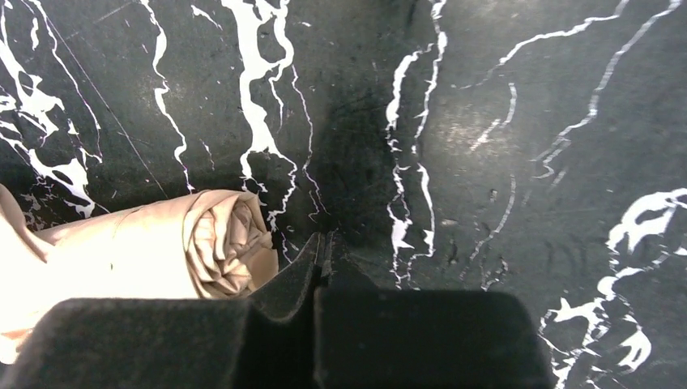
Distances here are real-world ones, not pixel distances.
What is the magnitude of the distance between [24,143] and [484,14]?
196mm

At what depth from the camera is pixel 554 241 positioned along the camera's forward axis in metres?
0.141

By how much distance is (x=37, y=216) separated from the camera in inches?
7.06

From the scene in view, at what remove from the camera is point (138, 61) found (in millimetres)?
130

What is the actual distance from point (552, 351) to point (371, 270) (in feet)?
0.329

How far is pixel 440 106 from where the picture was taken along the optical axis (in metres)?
0.122

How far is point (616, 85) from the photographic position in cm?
11.0

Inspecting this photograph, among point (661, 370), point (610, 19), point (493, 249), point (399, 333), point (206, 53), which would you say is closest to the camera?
point (399, 333)

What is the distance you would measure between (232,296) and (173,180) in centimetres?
6.3

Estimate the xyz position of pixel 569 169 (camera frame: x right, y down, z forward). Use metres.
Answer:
(0.081, -0.010, 0.126)

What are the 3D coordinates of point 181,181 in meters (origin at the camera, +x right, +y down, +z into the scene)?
(-0.072, -0.007, 0.155)

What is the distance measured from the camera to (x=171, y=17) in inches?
4.73

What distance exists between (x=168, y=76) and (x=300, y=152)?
57 millimetres

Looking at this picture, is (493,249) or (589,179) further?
(493,249)

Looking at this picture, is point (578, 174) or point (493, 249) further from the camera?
point (493, 249)

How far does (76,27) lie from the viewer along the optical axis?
0.127 metres

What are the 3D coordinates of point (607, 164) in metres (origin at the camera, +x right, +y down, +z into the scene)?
(0.093, -0.012, 0.123)

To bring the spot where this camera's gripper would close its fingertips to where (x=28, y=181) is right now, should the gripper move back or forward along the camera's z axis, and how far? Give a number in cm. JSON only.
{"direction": "forward", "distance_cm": 1.9}

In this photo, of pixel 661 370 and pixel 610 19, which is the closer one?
pixel 610 19

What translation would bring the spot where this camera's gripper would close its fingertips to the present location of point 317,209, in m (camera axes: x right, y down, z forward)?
(-0.004, -0.013, 0.002)

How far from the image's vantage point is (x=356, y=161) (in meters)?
0.137

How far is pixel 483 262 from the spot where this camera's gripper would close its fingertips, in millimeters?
69

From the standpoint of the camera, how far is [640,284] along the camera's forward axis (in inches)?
5.73

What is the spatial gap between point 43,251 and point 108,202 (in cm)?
3.8

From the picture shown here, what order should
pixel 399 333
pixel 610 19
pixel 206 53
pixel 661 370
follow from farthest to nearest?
pixel 661 370 > pixel 206 53 > pixel 610 19 > pixel 399 333

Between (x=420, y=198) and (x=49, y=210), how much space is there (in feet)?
0.601

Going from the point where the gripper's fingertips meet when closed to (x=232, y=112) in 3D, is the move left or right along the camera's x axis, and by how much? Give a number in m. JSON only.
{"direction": "left", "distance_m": 0.035}
